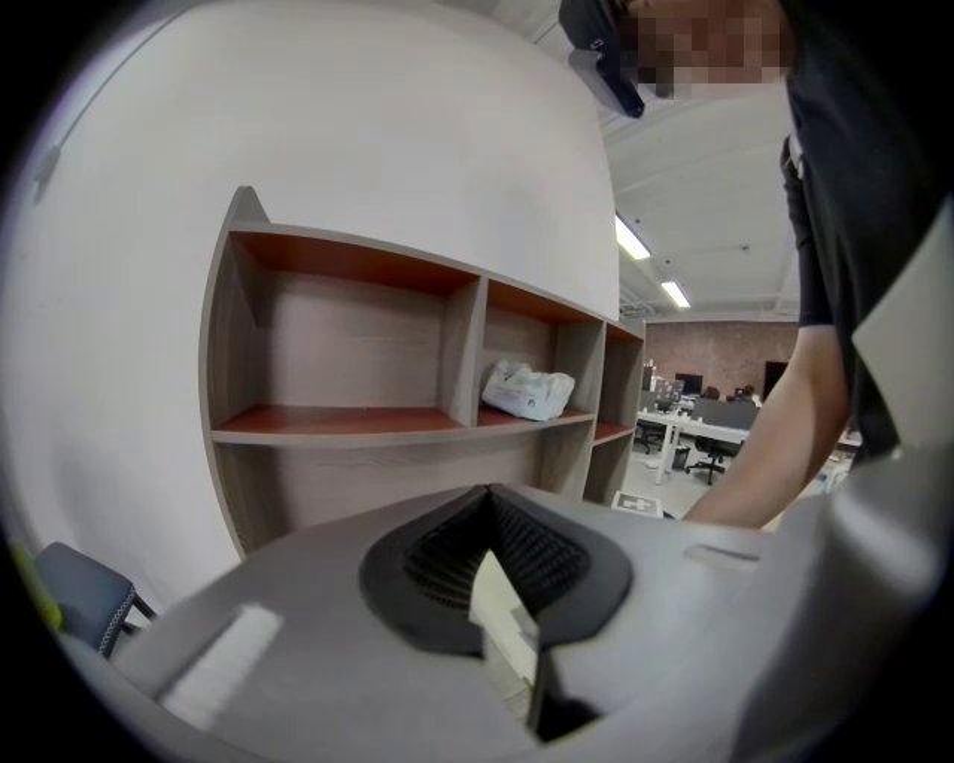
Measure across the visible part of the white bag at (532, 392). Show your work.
Actual size ≈ 14.9 cm
Opposite edges: (488, 381), (566, 402)
Size in the image = √((566 - 488)² + (402 - 381)²) = 81 px
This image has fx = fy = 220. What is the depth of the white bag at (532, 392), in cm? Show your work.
Distance = focal length · actual size / size in the image = 220 · 14.9 / 81 = 40.5 cm
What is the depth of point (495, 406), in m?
0.412
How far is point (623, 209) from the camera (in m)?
1.743
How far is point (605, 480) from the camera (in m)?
0.662
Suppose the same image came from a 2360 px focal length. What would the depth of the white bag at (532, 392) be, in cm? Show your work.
Distance = focal length · actual size / size in the image = 2360 · 14.9 / 81 = 434.1 cm
